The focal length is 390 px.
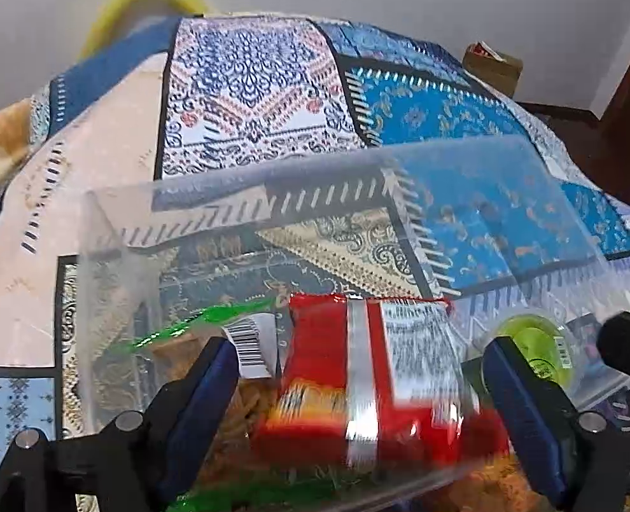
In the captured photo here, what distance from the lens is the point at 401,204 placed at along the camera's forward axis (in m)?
0.269

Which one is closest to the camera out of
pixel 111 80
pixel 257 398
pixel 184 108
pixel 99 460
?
pixel 99 460

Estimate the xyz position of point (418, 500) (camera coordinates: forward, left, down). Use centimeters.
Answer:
(16.7, -4.9, 12.6)

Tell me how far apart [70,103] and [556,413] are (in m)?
0.542

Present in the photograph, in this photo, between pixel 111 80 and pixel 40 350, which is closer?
pixel 40 350

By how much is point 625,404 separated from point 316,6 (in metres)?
1.253

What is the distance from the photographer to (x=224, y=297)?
231 millimetres

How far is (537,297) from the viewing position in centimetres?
23.7

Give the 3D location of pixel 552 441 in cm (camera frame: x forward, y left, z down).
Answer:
(6.2, -4.6, 3.8)

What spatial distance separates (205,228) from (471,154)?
18.1 centimetres

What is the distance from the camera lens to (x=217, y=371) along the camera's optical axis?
0.335ft

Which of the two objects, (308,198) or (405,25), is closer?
(308,198)

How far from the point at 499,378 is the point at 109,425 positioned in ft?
0.315

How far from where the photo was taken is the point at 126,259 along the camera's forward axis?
23.0cm

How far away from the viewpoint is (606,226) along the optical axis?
305 millimetres

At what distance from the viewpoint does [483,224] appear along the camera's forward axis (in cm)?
26.6

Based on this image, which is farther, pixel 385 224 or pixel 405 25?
pixel 405 25

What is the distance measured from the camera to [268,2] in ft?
3.303

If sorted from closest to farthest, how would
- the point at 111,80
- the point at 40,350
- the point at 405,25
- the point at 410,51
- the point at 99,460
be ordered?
the point at 99,460 → the point at 40,350 → the point at 111,80 → the point at 410,51 → the point at 405,25

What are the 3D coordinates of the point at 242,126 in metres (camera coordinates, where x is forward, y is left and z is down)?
(0.312, 0.063, -0.107)

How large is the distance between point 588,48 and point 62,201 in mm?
2057

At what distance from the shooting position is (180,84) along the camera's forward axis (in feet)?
1.052

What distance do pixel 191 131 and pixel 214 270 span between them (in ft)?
0.435
